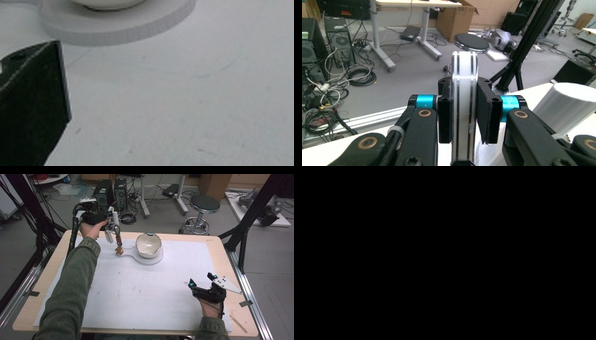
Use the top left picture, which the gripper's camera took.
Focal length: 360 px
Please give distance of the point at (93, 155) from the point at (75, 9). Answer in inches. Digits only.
7.3
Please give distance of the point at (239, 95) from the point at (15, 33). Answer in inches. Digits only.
9.5
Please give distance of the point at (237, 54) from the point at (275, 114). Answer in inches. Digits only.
2.9
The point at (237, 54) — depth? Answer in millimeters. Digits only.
290
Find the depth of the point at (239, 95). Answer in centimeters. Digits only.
25.2
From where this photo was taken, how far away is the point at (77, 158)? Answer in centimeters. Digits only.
23.3
